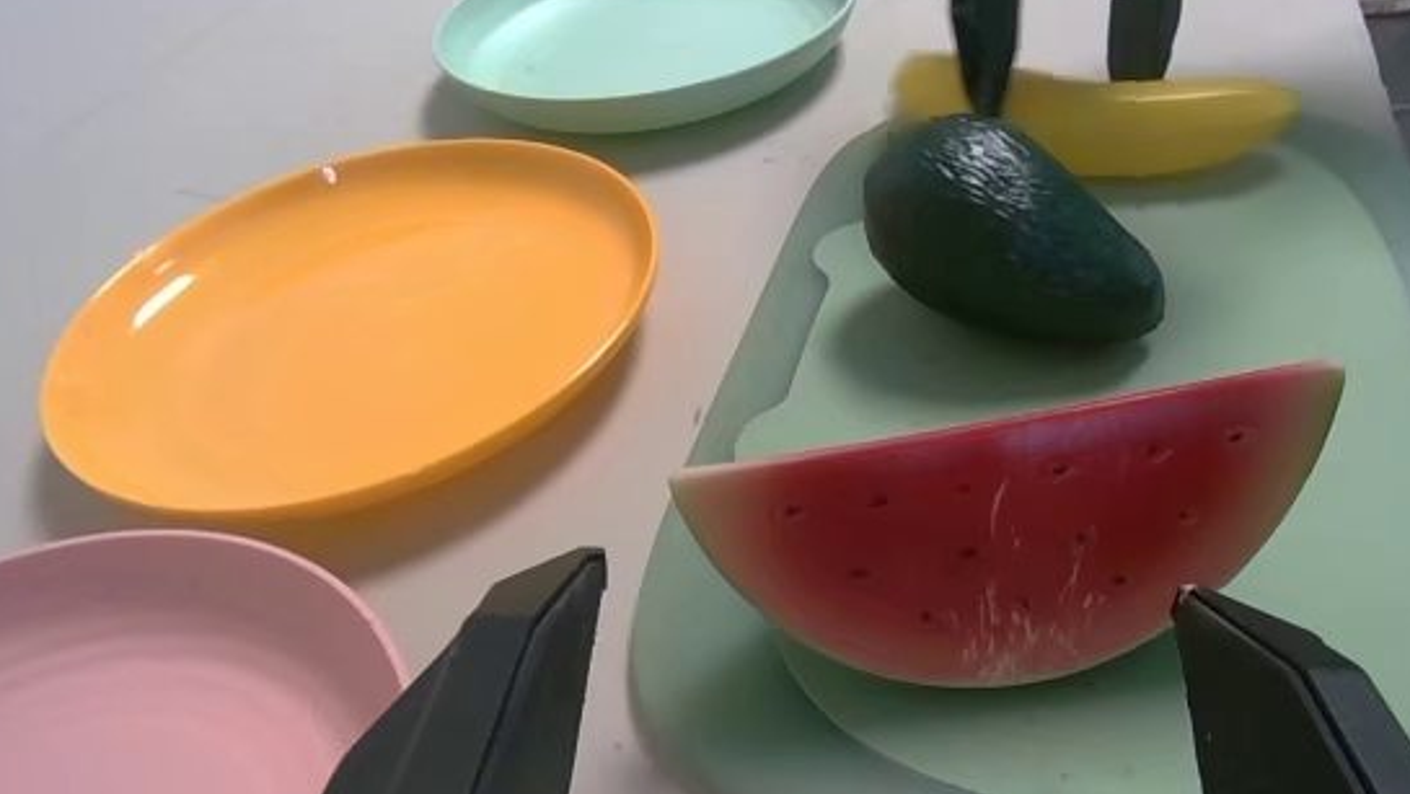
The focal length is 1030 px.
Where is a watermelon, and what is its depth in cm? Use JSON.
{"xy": [1010, 547], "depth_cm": 18.1}
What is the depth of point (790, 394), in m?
0.274
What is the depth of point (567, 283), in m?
0.316
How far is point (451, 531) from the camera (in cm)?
25.7
